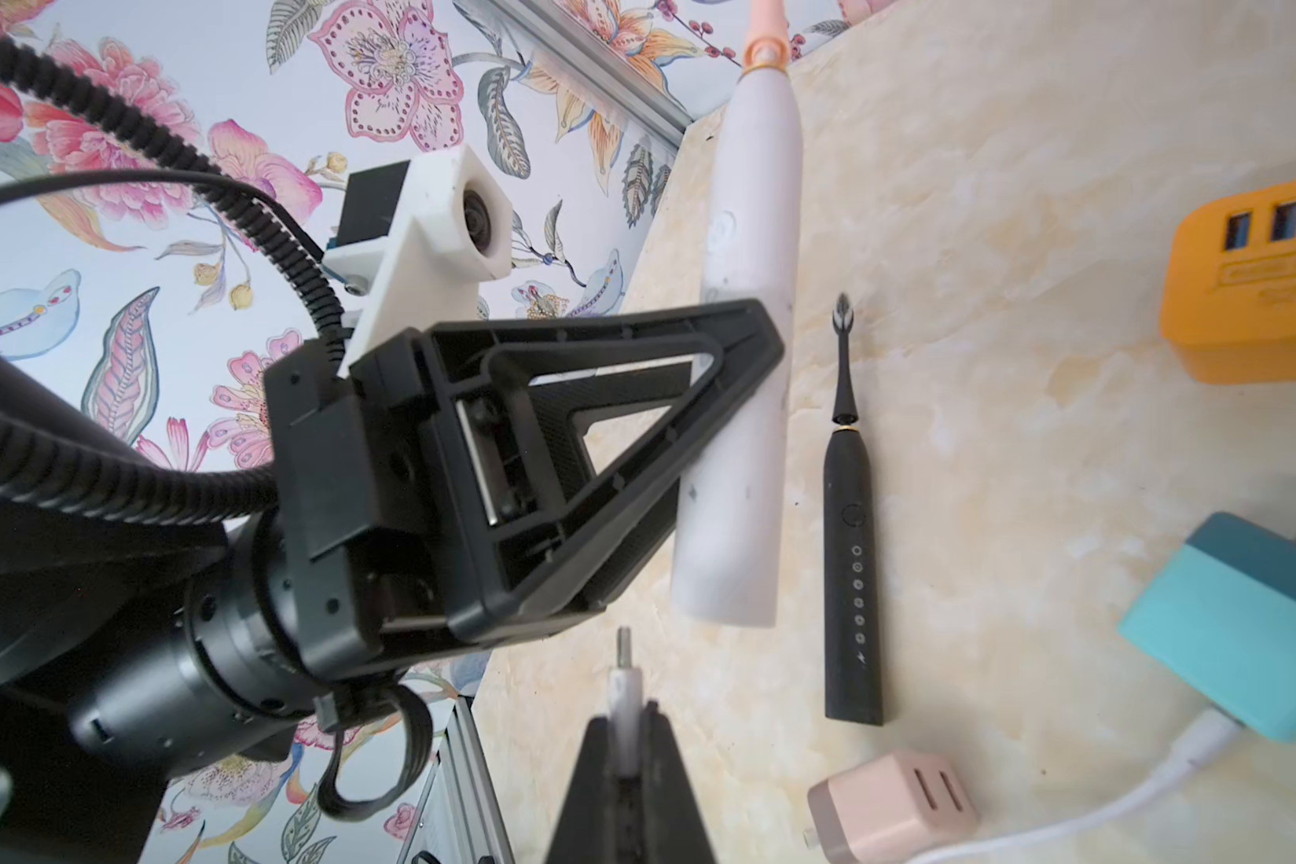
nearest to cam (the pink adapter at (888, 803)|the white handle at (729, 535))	white handle
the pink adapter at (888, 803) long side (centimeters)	5.8
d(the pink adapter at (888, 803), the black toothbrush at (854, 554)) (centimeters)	9.6
